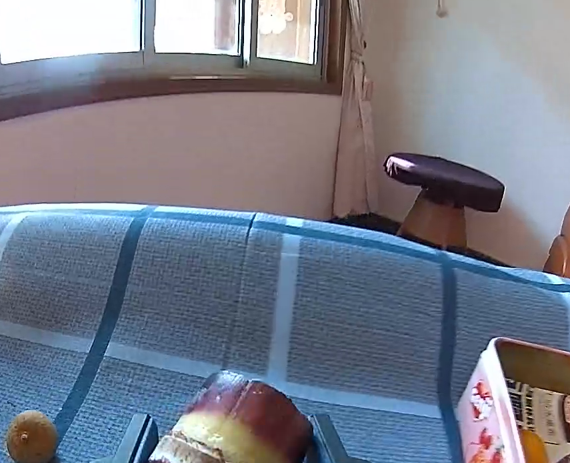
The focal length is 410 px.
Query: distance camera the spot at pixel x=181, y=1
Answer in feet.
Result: 4.4
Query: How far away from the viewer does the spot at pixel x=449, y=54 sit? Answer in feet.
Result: 6.9
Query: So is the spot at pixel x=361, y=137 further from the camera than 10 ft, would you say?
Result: No.
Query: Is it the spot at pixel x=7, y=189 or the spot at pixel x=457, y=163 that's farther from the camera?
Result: spot at pixel x=457, y=163
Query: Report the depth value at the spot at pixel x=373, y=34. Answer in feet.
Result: 7.5
